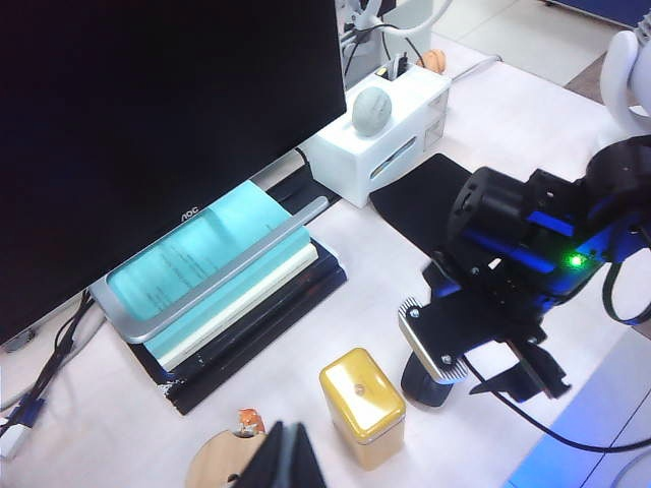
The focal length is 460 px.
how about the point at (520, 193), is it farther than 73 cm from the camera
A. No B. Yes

A

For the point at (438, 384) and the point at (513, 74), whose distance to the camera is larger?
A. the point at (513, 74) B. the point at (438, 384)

A

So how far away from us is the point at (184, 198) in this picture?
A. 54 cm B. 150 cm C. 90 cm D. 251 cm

A

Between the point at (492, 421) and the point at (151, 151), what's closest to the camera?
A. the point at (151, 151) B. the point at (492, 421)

A

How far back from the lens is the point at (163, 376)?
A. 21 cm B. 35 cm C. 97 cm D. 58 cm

D

